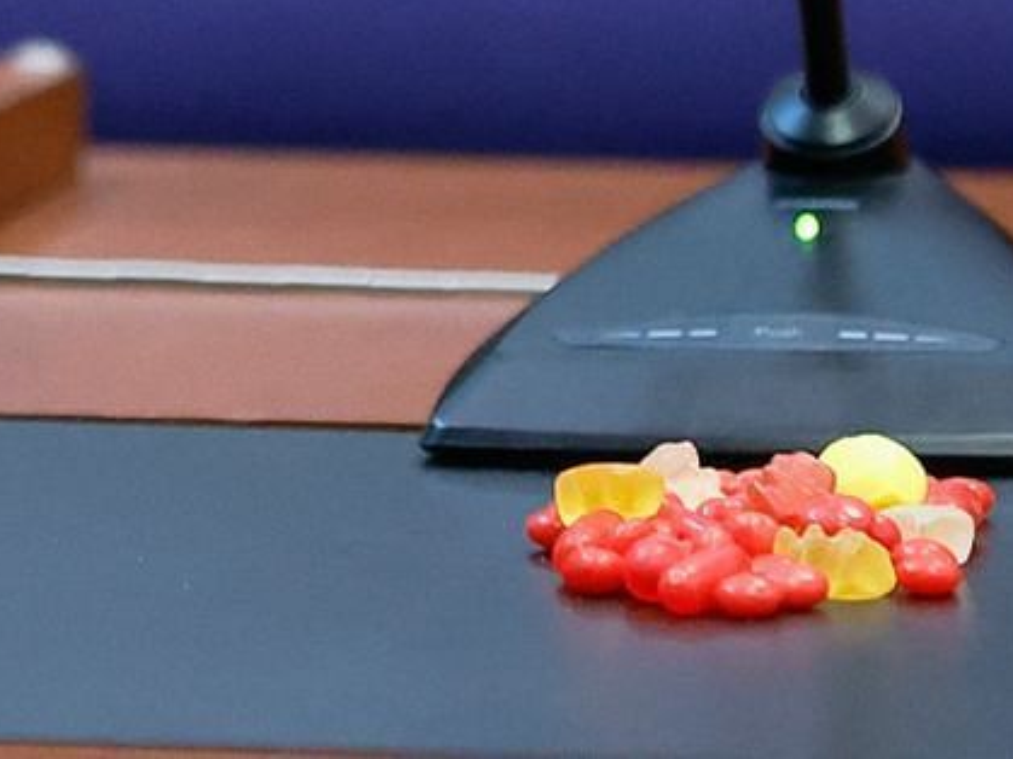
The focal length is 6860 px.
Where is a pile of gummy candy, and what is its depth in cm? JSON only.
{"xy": [760, 528], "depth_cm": 119.9}
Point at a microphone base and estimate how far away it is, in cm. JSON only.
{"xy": [799, 334], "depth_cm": 131.0}
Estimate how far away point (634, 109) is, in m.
1.854
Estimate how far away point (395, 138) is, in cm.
187.0
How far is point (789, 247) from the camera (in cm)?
133.8
